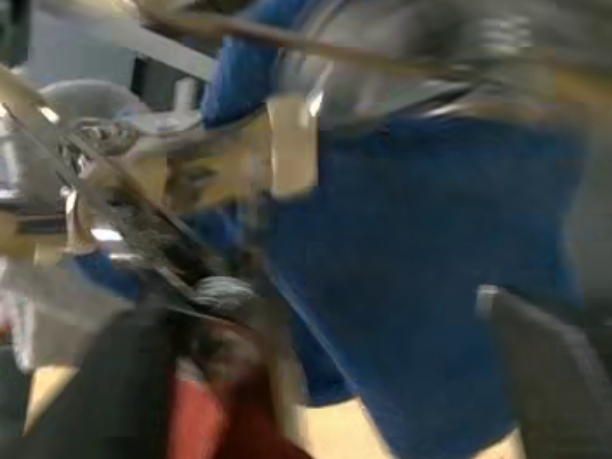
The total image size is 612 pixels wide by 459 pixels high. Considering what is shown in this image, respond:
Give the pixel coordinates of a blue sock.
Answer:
[452,292]

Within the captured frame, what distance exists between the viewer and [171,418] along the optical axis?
85 mm

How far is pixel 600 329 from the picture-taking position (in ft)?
0.27

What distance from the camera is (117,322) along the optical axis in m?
0.09

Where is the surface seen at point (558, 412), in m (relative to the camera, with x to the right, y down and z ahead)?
(0.030, 0.022, 0.080)

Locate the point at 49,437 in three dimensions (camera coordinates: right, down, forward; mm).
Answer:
(-27, 22, 71)

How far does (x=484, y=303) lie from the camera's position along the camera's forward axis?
4.11 inches

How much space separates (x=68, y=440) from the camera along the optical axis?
0.07 meters

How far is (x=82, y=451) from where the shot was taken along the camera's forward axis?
68 mm

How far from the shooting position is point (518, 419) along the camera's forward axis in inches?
3.64

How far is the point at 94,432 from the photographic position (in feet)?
0.23

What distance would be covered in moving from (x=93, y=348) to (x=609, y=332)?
0.06 meters
